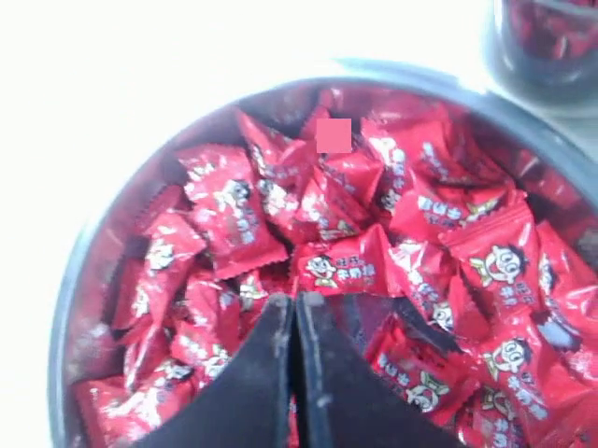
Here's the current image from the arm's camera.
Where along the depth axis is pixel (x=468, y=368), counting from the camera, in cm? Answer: It's 15.7 cm away.
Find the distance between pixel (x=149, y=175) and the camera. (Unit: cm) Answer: Approximately 20.0 cm.
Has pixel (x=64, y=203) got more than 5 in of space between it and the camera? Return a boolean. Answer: True
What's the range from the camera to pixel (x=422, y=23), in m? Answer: I'd say 0.186 m.
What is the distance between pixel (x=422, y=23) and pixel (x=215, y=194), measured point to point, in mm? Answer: About 108 mm.
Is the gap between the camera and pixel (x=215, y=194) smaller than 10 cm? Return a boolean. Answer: False
